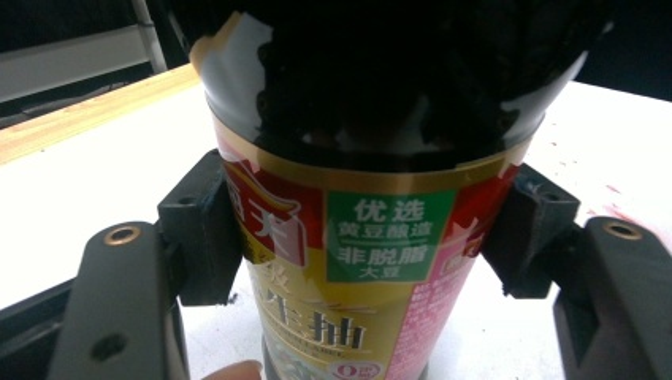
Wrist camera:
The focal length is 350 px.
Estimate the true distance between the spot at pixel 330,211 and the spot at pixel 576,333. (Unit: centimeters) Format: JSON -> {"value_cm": 5.7}
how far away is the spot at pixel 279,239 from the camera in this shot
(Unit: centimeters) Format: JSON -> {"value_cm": 6.8}
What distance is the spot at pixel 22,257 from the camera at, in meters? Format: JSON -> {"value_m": 0.185}
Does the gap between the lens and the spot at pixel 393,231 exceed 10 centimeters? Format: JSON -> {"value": false}
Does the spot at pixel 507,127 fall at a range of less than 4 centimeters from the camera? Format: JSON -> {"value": false}
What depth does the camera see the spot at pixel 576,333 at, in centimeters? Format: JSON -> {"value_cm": 6.9}
